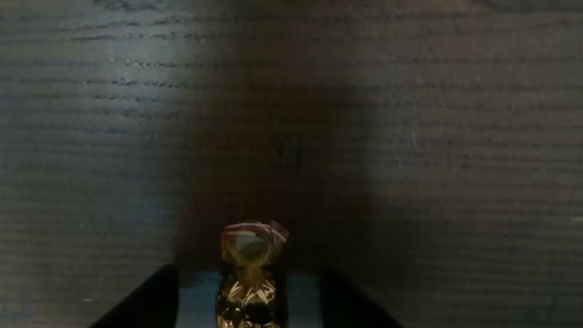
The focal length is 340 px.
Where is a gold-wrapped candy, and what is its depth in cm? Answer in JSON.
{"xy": [250, 297], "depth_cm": 7.7}
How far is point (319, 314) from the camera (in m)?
0.104
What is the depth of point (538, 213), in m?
0.094
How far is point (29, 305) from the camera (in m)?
0.106
